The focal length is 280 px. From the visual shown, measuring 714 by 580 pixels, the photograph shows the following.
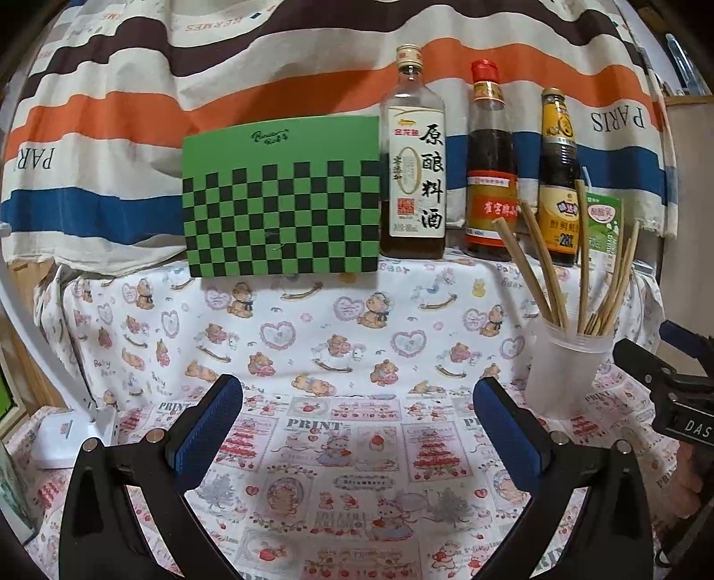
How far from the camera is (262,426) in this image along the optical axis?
23.5 centimetres

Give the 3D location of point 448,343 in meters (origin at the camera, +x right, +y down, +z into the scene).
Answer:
(0.099, 0.048, 0.277)

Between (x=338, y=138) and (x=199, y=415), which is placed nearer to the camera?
(x=199, y=415)

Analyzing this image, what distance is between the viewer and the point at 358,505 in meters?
0.156

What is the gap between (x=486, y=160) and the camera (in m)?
0.251

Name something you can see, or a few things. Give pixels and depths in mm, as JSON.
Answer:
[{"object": "green box", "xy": [281, 201], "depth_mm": 203}, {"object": "tablecloth", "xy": [339, 469], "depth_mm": 191}]

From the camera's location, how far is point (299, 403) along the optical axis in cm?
27.5

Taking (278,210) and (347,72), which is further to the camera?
(347,72)

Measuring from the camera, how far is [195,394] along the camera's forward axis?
271 mm

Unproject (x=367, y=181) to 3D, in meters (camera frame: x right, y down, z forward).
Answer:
(0.010, -0.091, 0.202)

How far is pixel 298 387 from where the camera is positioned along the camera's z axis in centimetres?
28.7

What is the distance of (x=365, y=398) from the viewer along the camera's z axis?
28.6 centimetres

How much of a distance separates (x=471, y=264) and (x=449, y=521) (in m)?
0.231

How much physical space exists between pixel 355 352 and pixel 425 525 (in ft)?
0.586

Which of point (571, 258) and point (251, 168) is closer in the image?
point (251, 168)

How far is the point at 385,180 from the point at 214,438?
261 mm

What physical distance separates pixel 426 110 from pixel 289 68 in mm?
161

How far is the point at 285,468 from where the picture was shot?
18.8cm
